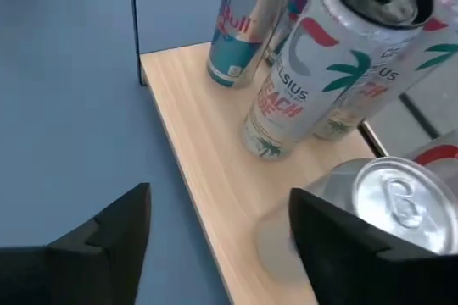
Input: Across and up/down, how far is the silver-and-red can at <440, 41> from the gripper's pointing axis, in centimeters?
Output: right by 13.3 centimeters and up by 6.1 centimeters
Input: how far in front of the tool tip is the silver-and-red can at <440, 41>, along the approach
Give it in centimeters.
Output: 7.9 centimeters
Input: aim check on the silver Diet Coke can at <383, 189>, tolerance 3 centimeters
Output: no
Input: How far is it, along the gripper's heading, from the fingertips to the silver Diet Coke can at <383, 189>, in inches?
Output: 0.7 inches
